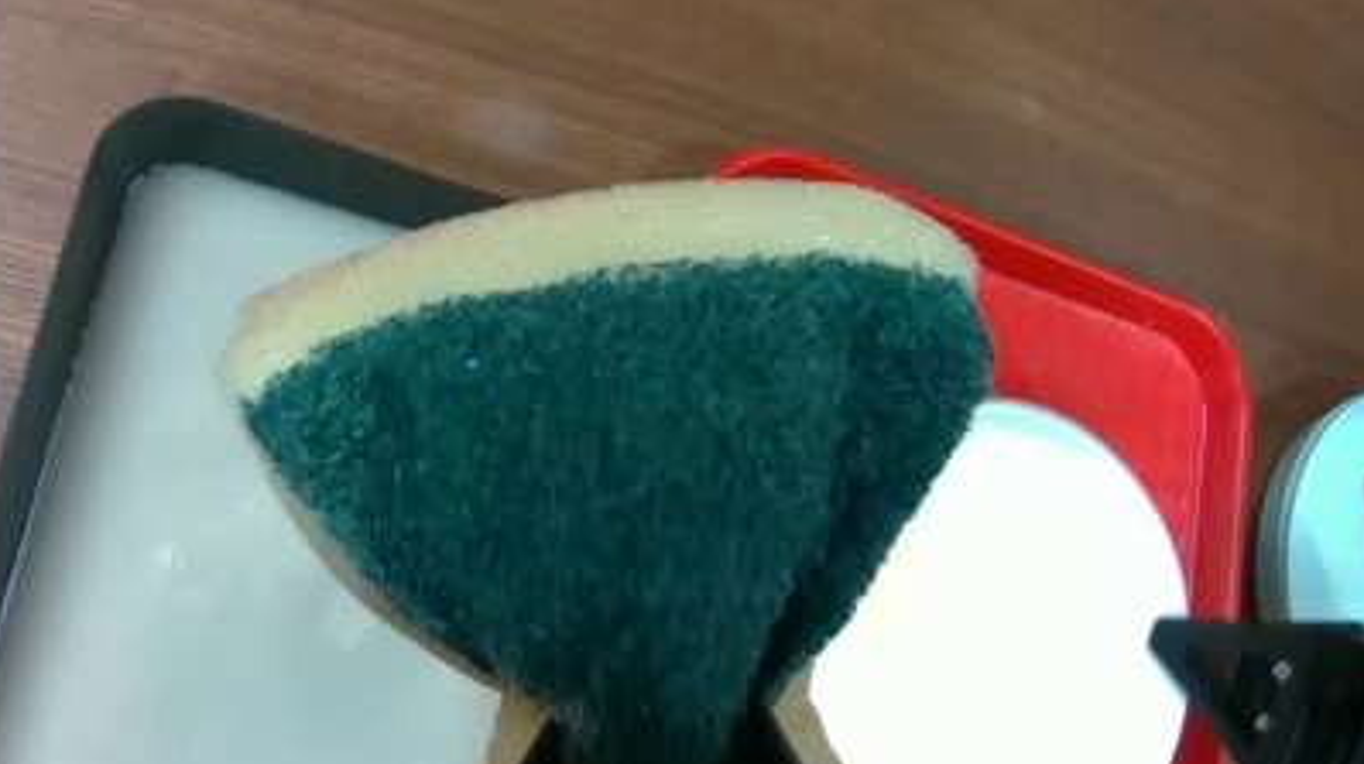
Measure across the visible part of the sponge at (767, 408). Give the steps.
True size ~ 4.7 cm
Opposite edges: (453, 657), (964, 254)
Size in the image = sqrt((964 - 453)**2 + (657 - 254)**2) = 651 px
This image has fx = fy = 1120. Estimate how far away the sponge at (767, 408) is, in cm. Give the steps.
Depth = focal length * true size / size in the image = 1120 * 4.7 / 651 = 8.1 cm
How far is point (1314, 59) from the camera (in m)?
0.587
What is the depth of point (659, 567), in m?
0.079
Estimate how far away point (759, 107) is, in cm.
43.5
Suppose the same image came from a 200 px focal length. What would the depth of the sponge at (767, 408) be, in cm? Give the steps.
Depth = focal length * true size / size in the image = 200 * 4.7 / 651 = 1.4 cm
